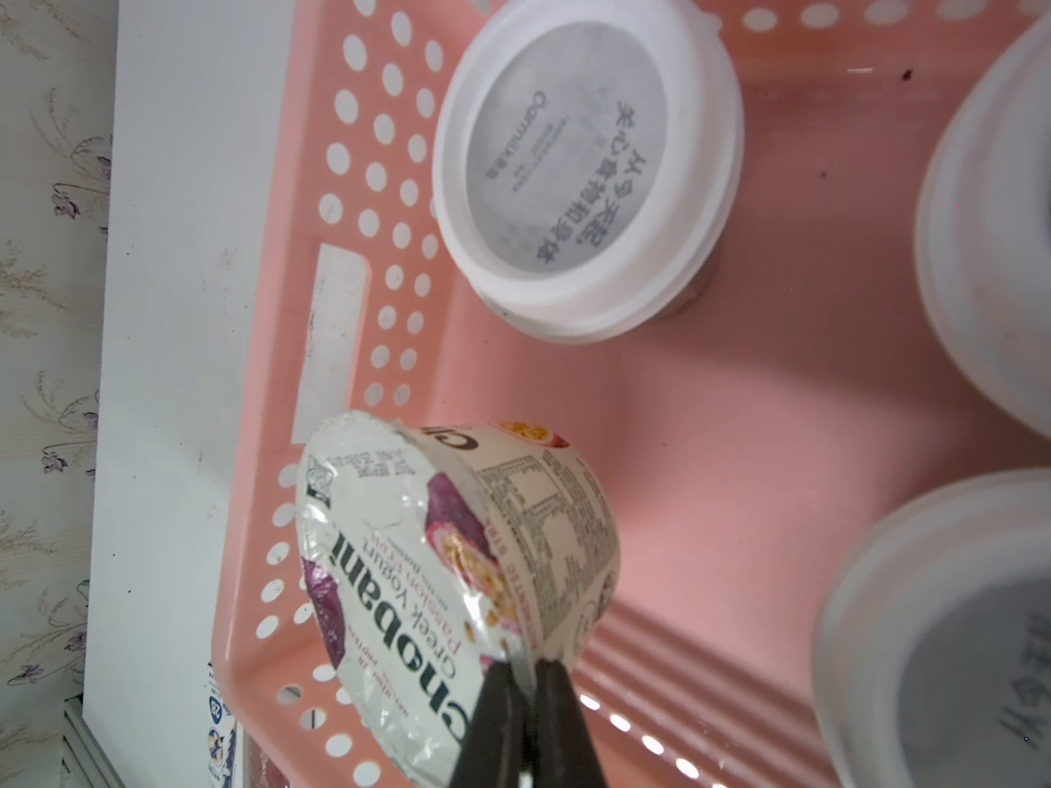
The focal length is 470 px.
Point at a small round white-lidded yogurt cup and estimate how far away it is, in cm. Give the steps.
Position in the image: (589, 127)
Endpoints: (433, 171), (739, 171)
Apparent span = 739 - 433 = 306 px
True span ≈ 7.1 cm
Depth = focal length * true span / apparent span = 470 * 7.1 / 306 = 10.9 cm
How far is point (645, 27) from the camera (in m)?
0.095
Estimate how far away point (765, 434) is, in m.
0.152
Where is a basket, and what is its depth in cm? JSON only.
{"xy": [762, 419], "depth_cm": 15.2}
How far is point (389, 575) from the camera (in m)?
0.108
